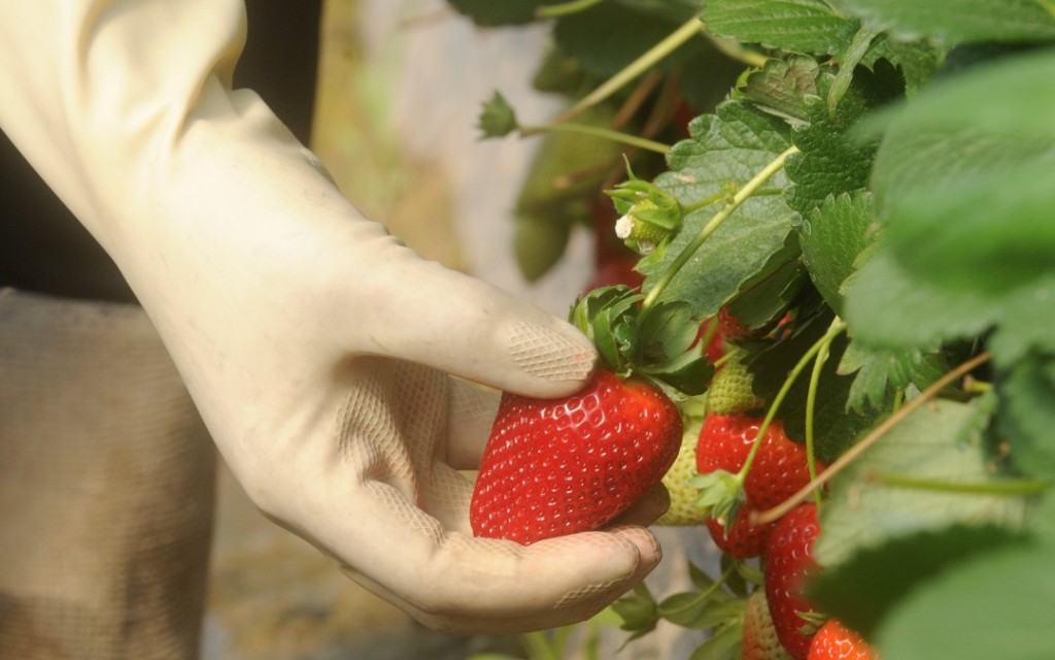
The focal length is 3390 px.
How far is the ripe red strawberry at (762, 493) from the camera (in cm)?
96.9
